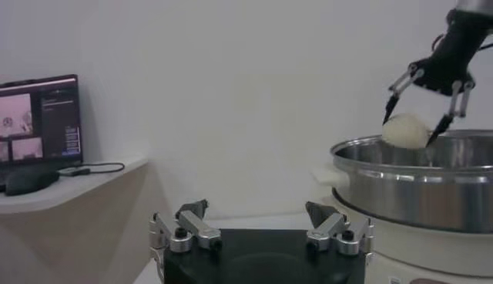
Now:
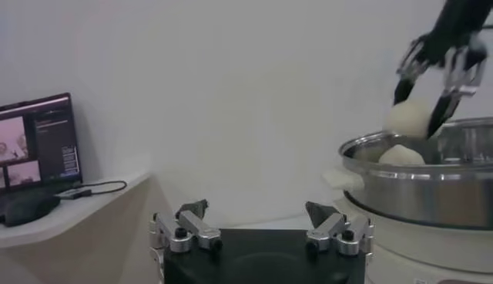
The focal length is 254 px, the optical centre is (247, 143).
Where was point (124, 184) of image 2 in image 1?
[122, 166]
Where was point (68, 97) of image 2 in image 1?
[75, 78]
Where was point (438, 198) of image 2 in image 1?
[419, 199]
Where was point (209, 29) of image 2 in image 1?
[218, 23]
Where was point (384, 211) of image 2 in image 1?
[368, 210]
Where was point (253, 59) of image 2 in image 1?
[258, 55]
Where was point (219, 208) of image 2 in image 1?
[214, 199]
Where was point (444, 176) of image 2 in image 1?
[427, 178]
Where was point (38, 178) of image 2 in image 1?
[40, 154]
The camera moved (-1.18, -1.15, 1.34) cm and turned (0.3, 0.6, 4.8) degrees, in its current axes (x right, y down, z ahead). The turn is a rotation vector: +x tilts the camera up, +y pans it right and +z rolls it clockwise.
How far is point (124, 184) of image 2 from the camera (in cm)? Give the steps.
Same point in image 1: (122, 166)
Lens distortion: small
Corrected for the turn = (122, 166) rotated by (-0.3, -0.6, -4.8) degrees = (121, 178)
Disparity in y = 178 − 184 = -6 px, too small to triangulate
Estimated depth ≈ 56.9 cm
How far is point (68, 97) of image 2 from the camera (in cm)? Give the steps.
Same point in image 1: (75, 78)
Lens distortion: small
Corrected for the turn = (75, 78) rotated by (-0.3, -0.6, -4.8) degrees = (66, 94)
Disparity in y = 94 − 97 = -3 px, too small to triangulate
Estimated depth ≈ 66.9 cm
